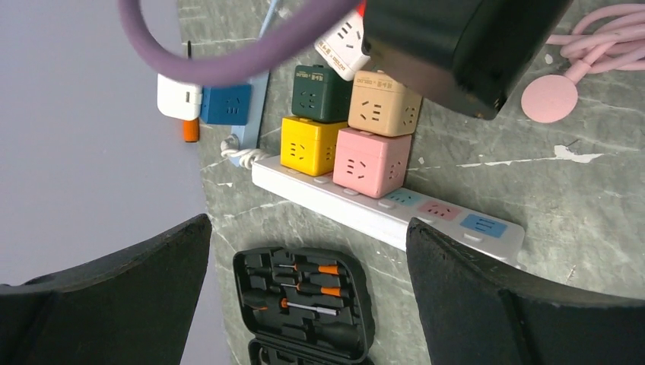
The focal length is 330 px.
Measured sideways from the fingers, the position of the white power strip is 6 cm to the right.
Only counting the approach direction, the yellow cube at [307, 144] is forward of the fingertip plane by 19 cm.
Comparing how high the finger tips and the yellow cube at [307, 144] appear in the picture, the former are lower.
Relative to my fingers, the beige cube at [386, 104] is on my right.
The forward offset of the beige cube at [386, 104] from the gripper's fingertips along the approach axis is 18 cm.
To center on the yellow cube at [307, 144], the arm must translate left.
